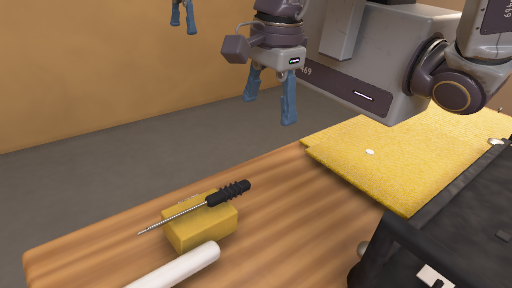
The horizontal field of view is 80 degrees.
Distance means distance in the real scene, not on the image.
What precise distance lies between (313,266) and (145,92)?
6.755 feet

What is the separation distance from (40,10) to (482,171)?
2.152m

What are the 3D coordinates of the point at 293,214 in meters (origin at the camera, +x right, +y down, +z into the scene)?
(0.087, 0.164, 0.713)

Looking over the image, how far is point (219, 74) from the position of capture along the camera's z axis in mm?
2676

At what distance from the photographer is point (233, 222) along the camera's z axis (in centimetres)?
63.2

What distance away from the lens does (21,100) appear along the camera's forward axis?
183.6cm

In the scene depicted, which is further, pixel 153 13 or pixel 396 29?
pixel 153 13

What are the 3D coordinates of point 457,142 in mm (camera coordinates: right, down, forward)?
(666, -5, 1013)

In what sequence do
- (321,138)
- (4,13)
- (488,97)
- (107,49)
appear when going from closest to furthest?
(488,97)
(321,138)
(4,13)
(107,49)

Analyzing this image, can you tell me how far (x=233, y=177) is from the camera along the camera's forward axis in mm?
805

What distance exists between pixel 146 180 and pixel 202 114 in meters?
0.898

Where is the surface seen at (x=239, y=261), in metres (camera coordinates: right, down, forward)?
(-0.032, 0.228, 0.596)

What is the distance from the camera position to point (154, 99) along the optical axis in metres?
2.392

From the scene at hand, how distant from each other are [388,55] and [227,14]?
83.74 inches

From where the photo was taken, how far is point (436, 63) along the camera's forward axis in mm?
516

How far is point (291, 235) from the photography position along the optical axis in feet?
2.168

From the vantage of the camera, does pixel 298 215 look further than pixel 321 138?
No

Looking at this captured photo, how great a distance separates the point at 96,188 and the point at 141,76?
2.955 feet

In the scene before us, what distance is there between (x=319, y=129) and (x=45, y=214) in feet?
6.328

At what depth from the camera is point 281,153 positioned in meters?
0.918

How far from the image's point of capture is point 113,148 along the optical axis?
2.063 metres

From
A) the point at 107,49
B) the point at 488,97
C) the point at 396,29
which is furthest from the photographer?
the point at 107,49

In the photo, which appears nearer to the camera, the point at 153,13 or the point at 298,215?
the point at 298,215
